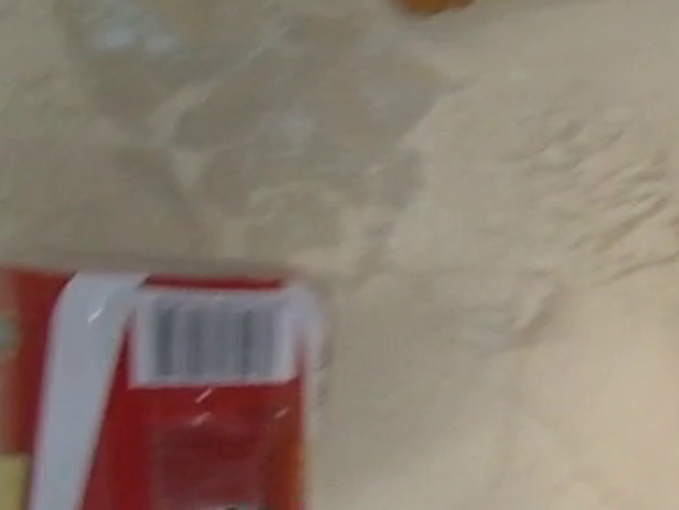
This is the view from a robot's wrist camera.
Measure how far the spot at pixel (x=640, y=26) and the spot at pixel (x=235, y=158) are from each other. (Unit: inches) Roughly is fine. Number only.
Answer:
6
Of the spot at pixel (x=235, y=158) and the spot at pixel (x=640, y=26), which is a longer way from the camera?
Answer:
spot at pixel (x=640, y=26)
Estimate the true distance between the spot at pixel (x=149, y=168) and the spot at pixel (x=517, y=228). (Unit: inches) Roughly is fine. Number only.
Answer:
5
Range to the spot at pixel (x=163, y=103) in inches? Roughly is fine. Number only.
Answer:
11
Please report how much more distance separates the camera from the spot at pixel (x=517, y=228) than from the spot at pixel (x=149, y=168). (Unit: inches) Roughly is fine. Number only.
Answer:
2
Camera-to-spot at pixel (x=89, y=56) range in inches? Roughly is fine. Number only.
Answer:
10
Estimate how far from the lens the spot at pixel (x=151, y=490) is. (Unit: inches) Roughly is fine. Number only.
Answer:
8
